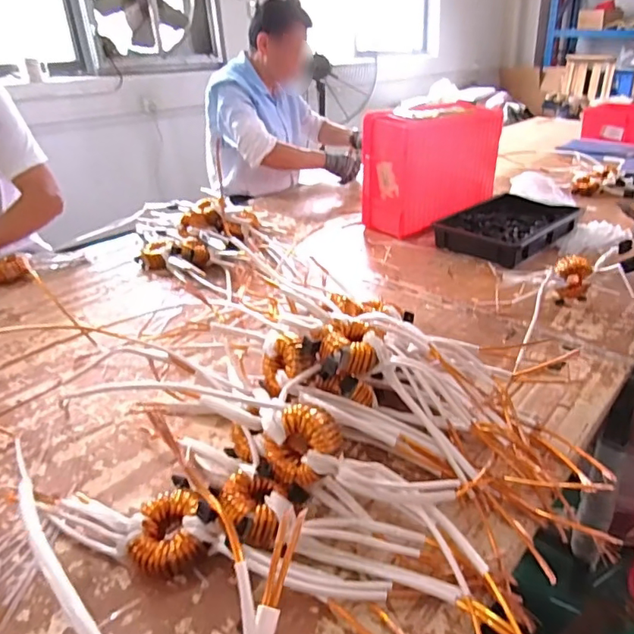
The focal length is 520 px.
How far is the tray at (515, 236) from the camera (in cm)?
132.0
